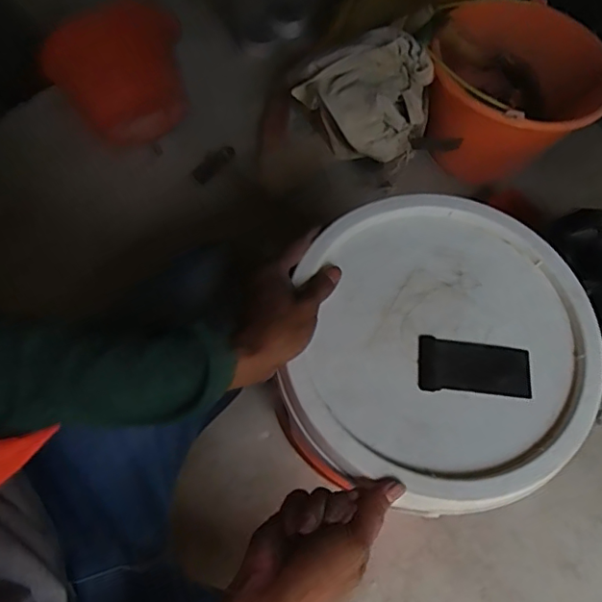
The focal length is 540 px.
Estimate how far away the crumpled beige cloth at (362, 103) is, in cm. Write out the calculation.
Edges: (324, 129), (428, 53)
Real span ~ 21.5 cm
Span in pixels = sqrt((428 - 324)**2 + (129 - 53)**2) = 129 px
Distance = focal length * real span / span in pixels = 540 * 21.5 / 129 = 90.0 cm
